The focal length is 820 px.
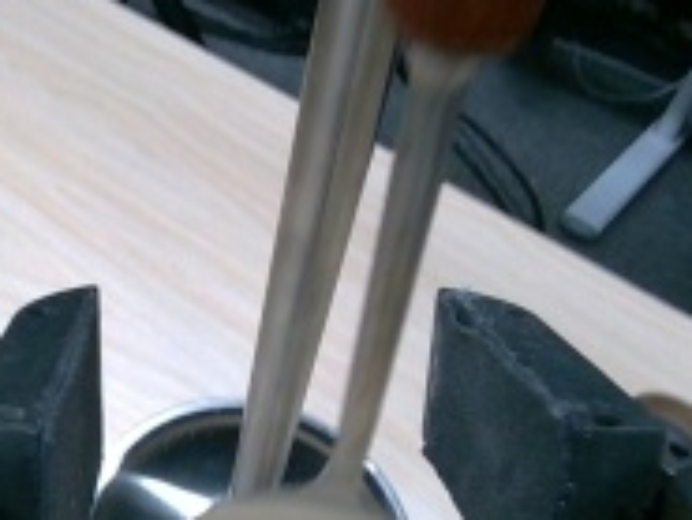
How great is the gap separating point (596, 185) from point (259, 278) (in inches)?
51.65

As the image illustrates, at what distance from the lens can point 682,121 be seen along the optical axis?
5.878 ft

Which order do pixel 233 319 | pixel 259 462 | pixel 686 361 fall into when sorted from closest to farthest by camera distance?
pixel 259 462, pixel 233 319, pixel 686 361

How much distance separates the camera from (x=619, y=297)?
0.50 m

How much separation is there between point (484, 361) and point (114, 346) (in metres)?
0.34

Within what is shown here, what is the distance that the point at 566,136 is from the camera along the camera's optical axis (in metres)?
1.82

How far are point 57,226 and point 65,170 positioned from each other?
51mm

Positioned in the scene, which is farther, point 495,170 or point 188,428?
point 495,170

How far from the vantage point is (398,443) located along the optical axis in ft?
1.31

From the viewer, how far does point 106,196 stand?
0.48 m

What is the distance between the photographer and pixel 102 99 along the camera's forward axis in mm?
545

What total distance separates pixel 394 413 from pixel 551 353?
1.079 ft

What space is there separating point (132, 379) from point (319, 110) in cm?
25.3

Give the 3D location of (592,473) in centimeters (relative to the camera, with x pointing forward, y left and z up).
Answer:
(7.5, -2.1, -1.9)

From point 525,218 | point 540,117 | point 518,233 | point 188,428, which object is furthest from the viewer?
point 540,117

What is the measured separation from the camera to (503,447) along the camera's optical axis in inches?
3.39

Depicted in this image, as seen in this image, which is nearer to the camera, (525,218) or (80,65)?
(80,65)

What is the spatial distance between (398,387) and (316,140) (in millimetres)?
259

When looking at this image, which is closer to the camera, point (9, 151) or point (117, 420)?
point (117, 420)

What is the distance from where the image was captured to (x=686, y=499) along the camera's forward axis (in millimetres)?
71

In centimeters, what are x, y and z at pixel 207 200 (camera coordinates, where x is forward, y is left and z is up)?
(49.3, 8.5, 3.6)

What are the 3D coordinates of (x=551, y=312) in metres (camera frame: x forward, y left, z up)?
(0.480, -0.111, -0.030)

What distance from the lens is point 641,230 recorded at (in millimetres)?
1628
